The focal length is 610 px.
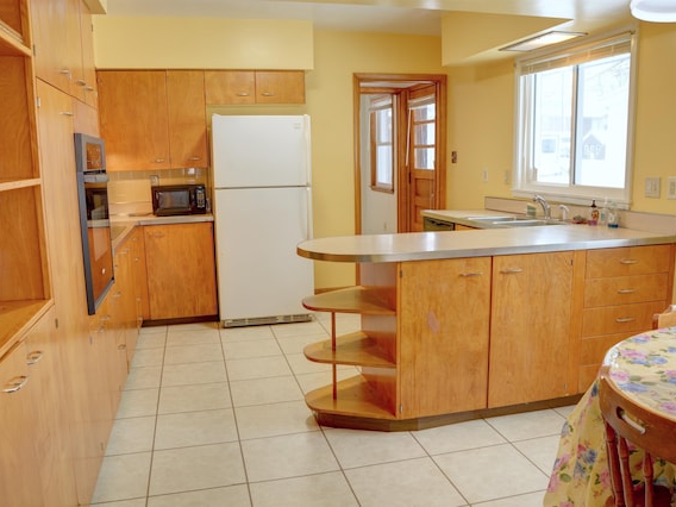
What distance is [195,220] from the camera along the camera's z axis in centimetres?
472

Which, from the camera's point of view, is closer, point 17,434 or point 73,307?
point 17,434

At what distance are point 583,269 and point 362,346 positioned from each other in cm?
116

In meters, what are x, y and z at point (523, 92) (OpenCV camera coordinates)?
(1.35, -1.17, 4.41)

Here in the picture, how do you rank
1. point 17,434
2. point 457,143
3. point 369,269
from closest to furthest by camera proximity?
1. point 17,434
2. point 369,269
3. point 457,143

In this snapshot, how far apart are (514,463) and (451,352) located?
55 centimetres

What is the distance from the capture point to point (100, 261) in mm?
2665

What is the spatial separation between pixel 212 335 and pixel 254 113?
1812 millimetres

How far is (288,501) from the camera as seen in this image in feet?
7.68

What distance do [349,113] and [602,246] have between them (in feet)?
9.60

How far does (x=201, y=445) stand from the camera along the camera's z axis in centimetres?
282

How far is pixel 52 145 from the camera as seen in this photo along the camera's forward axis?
6.65 feet

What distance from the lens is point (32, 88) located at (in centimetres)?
180

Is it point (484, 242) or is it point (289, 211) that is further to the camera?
point (289, 211)

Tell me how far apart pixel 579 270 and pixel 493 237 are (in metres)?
0.45

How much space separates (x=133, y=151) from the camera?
15.7 feet

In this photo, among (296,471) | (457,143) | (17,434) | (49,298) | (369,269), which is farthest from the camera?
(457,143)

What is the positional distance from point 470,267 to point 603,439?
1.34 metres

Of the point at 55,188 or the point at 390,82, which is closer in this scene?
the point at 55,188

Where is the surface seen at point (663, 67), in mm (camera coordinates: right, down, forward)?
(1708, -977, 3167)

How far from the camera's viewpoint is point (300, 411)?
3.18 meters

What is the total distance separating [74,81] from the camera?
8.14 ft

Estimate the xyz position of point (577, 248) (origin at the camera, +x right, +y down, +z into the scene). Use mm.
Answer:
(1172, -26, 2955)
